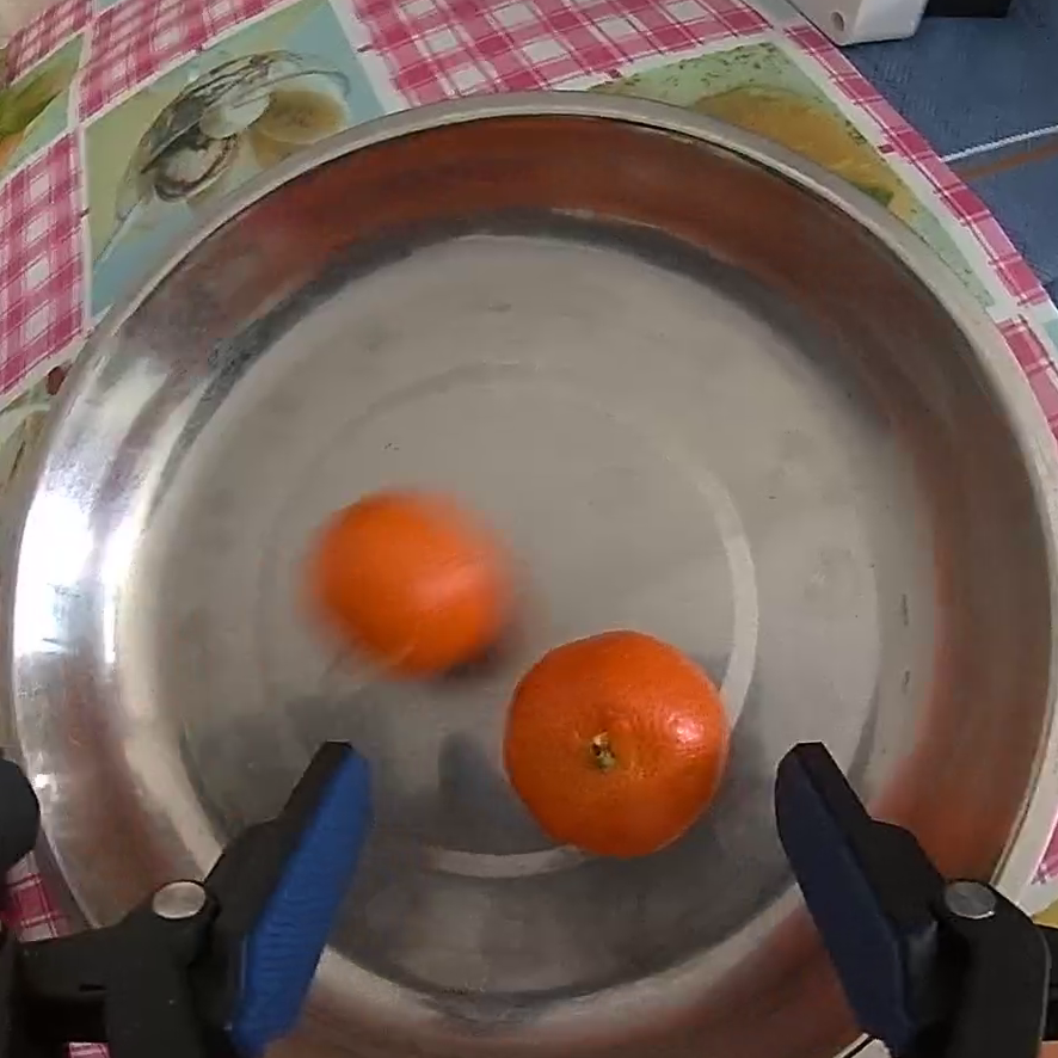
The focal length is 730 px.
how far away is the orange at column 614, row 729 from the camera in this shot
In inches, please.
5
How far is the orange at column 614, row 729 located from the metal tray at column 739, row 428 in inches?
3
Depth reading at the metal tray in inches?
6
